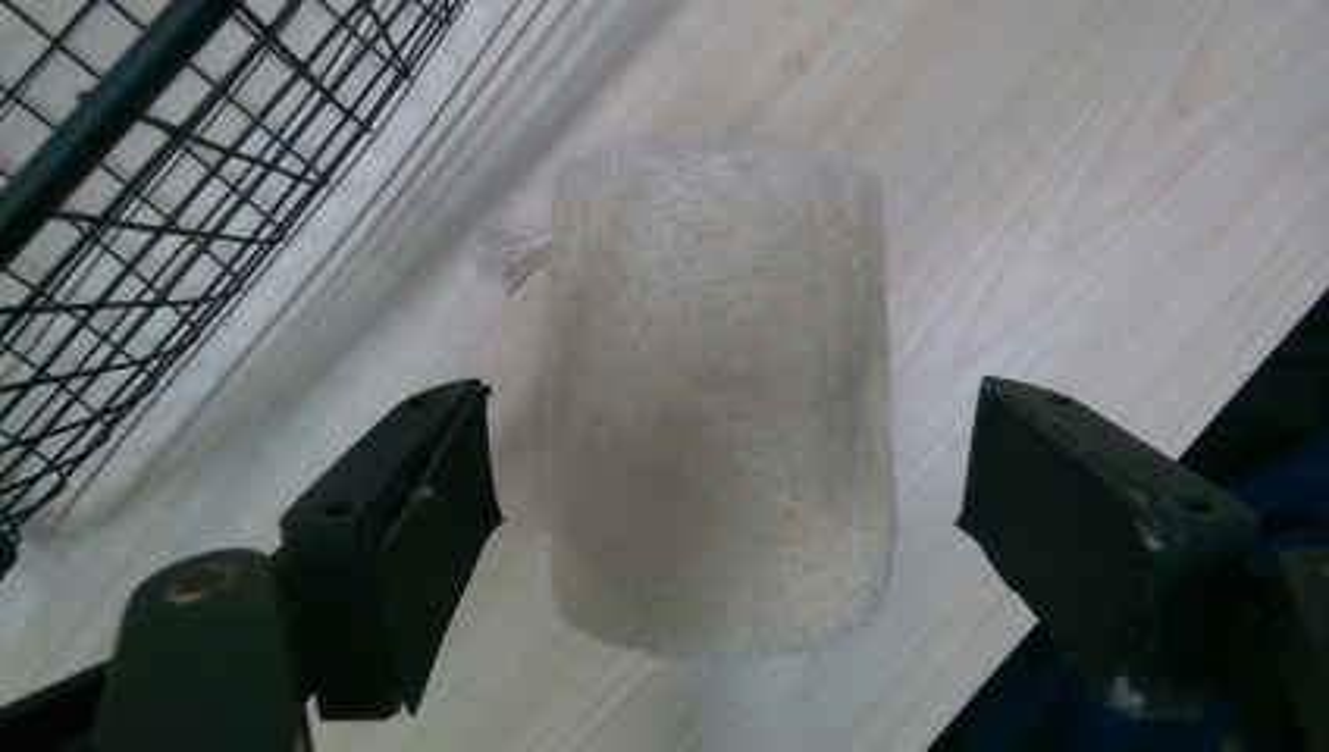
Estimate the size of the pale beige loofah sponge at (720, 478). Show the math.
Real size ≈ 7.3 cm
Edge pixels: (710, 153), (726, 654)
Size in pixels = √((726 - 710)² + (654 - 153)²) = 501 px
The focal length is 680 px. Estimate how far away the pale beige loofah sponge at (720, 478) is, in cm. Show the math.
Distance = focal length × real size / size in pixels = 680 × 7.3 / 501 = 9.9 cm
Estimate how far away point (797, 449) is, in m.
0.099
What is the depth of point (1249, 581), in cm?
6.3
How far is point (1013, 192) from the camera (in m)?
0.165
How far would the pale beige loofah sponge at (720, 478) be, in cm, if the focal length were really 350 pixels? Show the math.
Distance = focal length × real size / size in pixels = 350 × 7.3 / 501 = 5.1 cm
